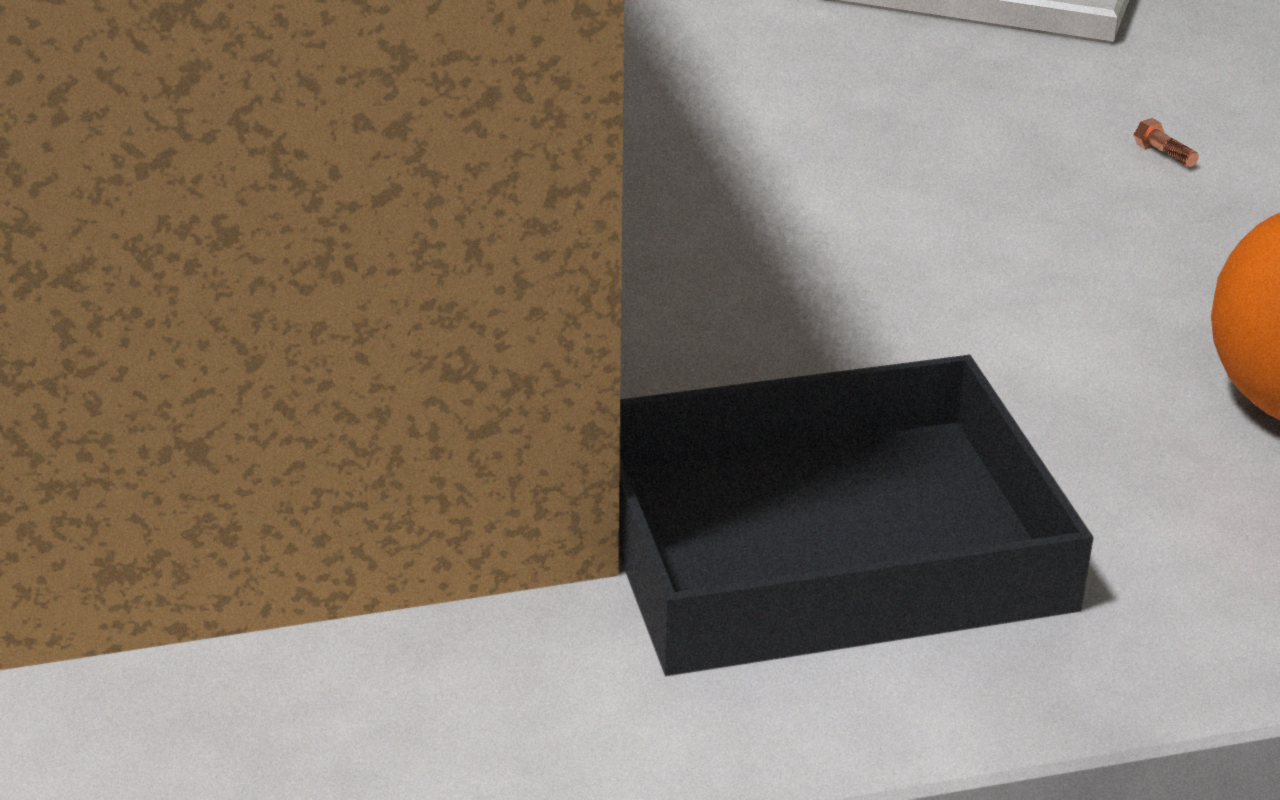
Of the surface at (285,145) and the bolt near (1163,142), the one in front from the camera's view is the surface at (285,145).
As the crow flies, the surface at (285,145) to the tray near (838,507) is 19.4 centimeters.
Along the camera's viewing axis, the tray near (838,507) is 58.4 centimeters out.
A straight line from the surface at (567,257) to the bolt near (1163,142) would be 32.7 centimeters long.
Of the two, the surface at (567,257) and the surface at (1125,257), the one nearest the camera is the surface at (567,257).
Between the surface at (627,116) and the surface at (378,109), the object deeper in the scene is the surface at (627,116).
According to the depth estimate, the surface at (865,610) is 53.5 centimeters from the camera.
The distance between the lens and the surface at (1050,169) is 75.1 centimeters.
